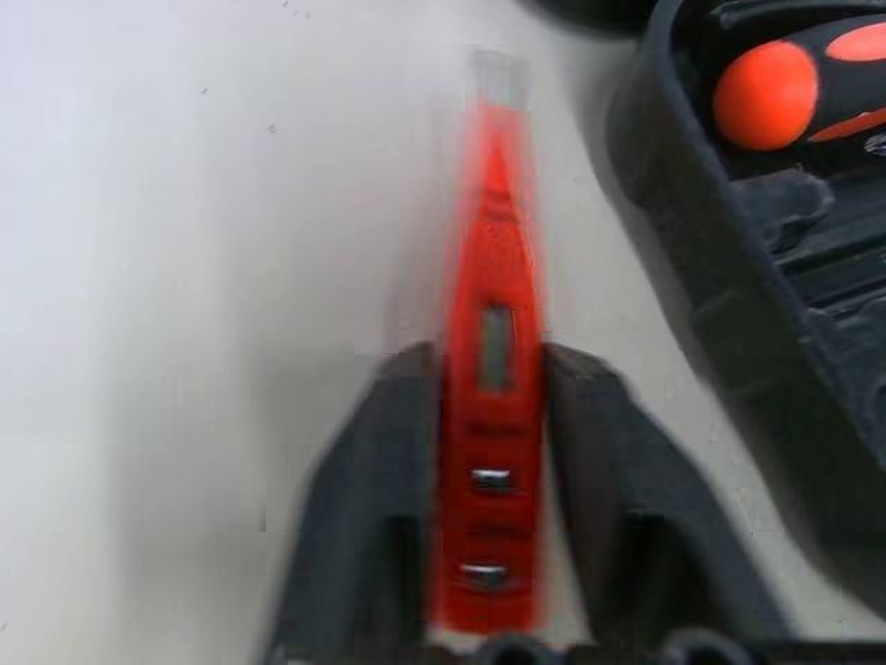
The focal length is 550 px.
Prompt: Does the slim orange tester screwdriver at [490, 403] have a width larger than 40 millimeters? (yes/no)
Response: no

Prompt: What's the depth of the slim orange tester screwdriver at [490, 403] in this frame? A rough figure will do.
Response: 91 millimeters from the camera.

